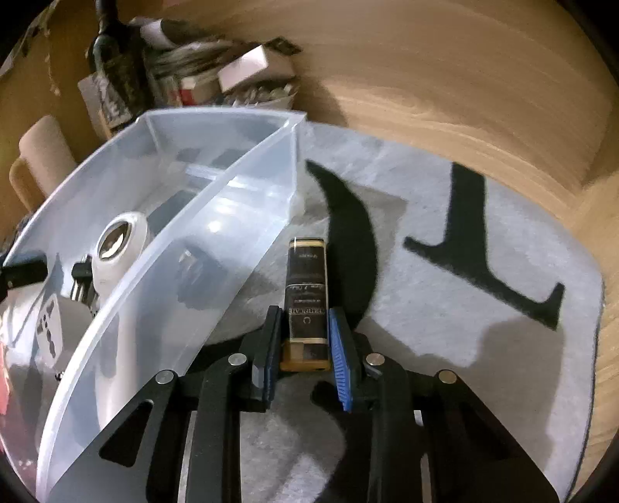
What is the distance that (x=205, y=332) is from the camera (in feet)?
0.388

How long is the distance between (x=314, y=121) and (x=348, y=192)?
186 mm

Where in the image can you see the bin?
(240,217)

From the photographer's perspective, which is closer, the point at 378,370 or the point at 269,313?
the point at 378,370

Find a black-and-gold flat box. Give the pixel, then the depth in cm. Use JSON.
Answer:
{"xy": [306, 294], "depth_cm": 12.1}

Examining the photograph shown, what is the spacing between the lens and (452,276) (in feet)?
0.459

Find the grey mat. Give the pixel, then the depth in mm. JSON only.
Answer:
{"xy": [484, 310], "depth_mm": 124}

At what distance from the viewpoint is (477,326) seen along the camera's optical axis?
118mm

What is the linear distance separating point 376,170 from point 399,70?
14.7 centimetres

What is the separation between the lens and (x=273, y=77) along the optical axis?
23.4 cm

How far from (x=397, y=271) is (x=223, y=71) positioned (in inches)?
11.79

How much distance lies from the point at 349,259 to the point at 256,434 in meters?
0.116

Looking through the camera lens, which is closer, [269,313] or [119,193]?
[269,313]

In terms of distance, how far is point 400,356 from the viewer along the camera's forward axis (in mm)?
113

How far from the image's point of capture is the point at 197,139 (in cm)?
15.7

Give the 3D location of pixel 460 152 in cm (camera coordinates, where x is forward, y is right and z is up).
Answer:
(23.9, 20.2, 13.5)

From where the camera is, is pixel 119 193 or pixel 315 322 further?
pixel 119 193

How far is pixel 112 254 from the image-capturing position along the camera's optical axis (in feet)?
0.354

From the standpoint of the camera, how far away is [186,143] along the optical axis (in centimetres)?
16.6

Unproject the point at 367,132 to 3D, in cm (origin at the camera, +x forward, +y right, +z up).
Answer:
(28.6, 8.7, 17.0)
